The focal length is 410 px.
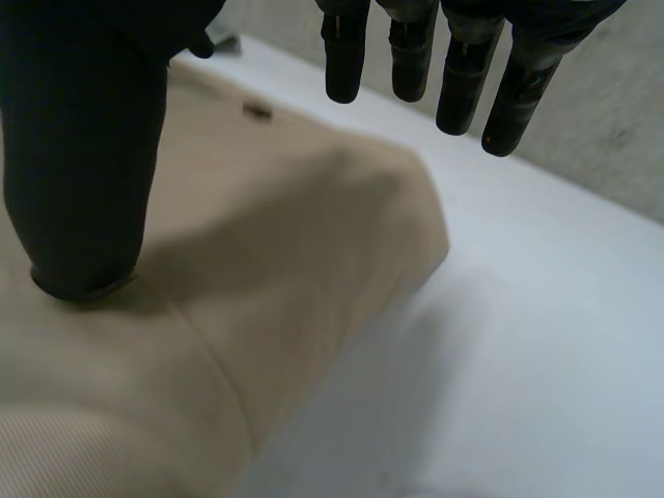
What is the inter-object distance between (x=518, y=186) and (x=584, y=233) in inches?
3.76

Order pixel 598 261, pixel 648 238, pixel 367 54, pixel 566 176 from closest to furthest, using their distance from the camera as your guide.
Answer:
pixel 598 261 → pixel 648 238 → pixel 566 176 → pixel 367 54

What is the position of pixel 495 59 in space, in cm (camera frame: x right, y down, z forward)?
(22.7, -25.3, 55.2)

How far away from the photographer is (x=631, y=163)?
49.7cm

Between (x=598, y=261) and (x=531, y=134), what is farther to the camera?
(x=531, y=134)

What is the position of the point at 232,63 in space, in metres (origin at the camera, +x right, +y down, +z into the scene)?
(-0.137, -0.260, 0.582)

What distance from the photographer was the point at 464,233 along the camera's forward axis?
329 mm

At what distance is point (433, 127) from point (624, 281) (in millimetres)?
343

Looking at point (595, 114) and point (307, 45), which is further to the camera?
point (307, 45)

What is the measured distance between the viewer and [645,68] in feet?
1.514

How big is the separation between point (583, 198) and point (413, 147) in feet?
0.748

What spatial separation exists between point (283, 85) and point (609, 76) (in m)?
0.404

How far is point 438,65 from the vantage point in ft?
1.965

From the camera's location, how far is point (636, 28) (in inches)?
17.93

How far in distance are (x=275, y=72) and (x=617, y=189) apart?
19.58 inches

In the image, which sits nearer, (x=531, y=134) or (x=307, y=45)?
(x=531, y=134)

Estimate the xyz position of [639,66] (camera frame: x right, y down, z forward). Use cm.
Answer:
(35.6, -20.5, 46.4)

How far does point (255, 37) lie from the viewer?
0.788 metres

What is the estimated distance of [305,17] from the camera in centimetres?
70.8

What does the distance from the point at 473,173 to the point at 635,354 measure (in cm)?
25.6

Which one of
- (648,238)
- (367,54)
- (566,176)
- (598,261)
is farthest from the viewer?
(367,54)

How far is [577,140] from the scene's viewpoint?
20.61 inches

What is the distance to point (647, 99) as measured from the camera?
18.44 inches
